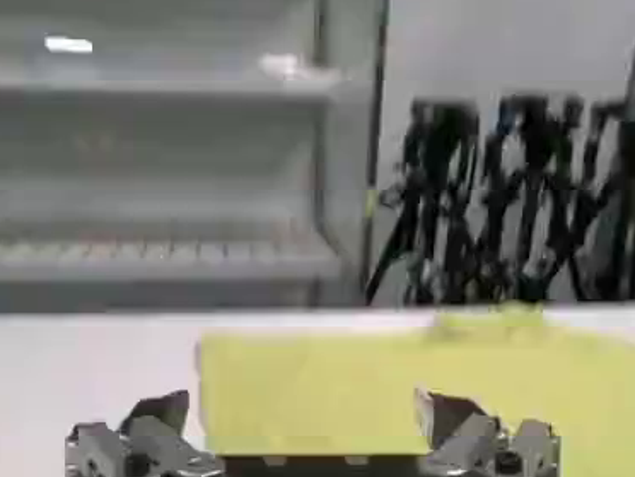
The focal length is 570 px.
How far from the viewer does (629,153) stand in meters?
1.50

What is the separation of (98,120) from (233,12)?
0.44 meters

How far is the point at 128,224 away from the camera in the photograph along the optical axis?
139.3cm

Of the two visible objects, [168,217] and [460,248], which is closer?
[460,248]

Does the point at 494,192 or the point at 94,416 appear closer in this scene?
the point at 94,416

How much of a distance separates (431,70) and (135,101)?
2.935ft

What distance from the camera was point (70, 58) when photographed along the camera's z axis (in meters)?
1.38

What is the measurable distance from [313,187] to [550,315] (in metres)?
0.84

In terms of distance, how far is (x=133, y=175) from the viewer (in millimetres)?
1450

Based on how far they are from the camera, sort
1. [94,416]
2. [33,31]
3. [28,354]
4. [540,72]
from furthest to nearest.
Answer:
[540,72] > [33,31] > [28,354] > [94,416]

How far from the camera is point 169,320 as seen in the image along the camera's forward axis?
67.5cm

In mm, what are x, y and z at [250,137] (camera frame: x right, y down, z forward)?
(-181, -264, 1492)

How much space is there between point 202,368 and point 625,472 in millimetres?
372

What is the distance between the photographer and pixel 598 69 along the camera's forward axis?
1.91m

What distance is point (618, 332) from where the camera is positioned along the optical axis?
71.6 centimetres

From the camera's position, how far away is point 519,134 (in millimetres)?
1463

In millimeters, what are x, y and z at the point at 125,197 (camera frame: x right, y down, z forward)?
(-509, -108, 1458)

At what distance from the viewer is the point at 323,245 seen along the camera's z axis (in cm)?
129.9

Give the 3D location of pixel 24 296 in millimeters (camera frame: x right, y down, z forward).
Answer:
(-765, 151, 1404)

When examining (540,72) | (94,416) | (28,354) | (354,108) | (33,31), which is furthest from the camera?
(540,72)

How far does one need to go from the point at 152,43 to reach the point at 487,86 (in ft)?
3.37

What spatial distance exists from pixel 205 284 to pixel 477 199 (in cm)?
73.8

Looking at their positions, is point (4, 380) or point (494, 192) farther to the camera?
point (494, 192)
